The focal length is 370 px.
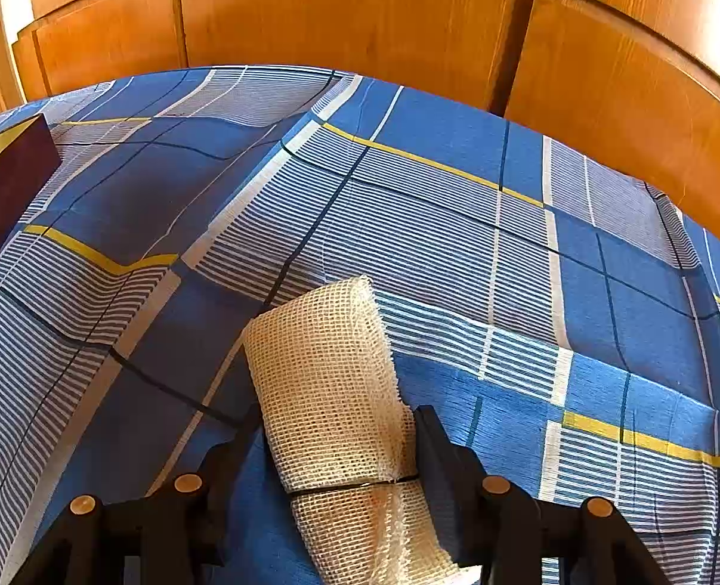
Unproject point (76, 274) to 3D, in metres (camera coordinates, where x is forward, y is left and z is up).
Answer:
(0.150, 0.147, 0.012)

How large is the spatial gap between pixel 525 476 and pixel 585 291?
118 millimetres

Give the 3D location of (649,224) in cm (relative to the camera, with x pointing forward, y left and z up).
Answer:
(24.3, -25.3, 6.4)

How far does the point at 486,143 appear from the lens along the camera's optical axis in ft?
0.854

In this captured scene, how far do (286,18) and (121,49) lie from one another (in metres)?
0.275

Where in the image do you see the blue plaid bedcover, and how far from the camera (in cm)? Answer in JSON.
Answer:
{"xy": [469, 234], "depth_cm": 19.7}

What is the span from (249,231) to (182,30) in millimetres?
382

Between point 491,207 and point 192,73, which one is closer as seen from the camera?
point 491,207

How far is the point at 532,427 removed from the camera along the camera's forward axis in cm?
12.8

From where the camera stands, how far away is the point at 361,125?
0.257m

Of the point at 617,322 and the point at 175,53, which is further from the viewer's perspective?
the point at 175,53

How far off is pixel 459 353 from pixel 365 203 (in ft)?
0.332

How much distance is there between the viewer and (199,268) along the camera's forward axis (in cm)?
15.2

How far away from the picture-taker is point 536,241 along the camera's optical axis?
0.203 metres

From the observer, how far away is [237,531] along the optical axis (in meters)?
0.065

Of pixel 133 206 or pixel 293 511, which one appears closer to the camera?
pixel 293 511

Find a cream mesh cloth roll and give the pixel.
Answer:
(331, 377)

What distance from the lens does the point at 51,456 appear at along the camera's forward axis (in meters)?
0.089

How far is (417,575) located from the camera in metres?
0.082
